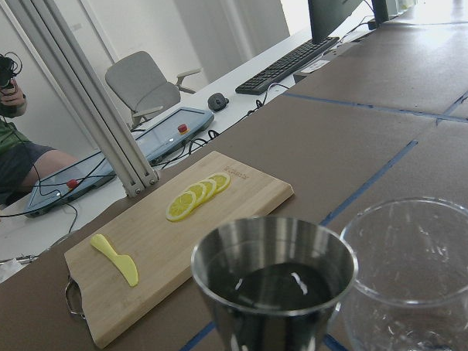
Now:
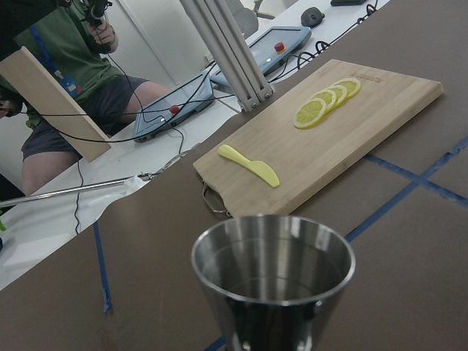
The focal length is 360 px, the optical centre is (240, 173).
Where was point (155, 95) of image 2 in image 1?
[58, 166]
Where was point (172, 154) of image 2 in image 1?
[61, 233]
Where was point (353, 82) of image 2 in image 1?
[224, 177]
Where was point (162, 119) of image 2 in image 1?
[57, 193]
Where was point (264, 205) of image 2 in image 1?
[118, 307]
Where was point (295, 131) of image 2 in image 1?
[166, 223]
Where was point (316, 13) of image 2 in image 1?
[221, 99]
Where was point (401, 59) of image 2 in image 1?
[269, 157]
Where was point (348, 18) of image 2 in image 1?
[245, 107]
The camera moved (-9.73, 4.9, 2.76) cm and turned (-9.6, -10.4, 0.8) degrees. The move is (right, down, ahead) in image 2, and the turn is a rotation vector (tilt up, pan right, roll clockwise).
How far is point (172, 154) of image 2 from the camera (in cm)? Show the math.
Match in image 1: (61, 233)
Lens distortion: small
With the camera's turn undone = (61, 233) rotated by (9.6, 10.4, -0.8) degrees = (139, 172)
Parallax in x = 139 - 172 = -33 px
Pixels from centre = 139 - 240 = -101 px
Depth = (focal length * move right - pixels from centre * move ahead) / parallax = (360 * (-9.73) - (-101) * 2.76) / (-33) = (-3502.8 - (-278.76)) / (-33) = -3224.04 / (-33) = 97.7 cm
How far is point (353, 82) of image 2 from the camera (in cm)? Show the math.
Match in image 1: (224, 177)
Lens distortion: small
With the camera's turn undone = (224, 177) rotated by (9.6, 10.4, -0.8) degrees = (290, 116)
Parallax in x = 290 - 353 = -63 px
Pixels from centre = 290 - 240 = 50 px
Depth = (focal length * move right - pixels from centre * move ahead) / parallax = (360 * (-9.73) - 50 * 2.76) / (-63) = (-3502.8 - 138) / (-63) = -3640.8 / (-63) = 57.8 cm
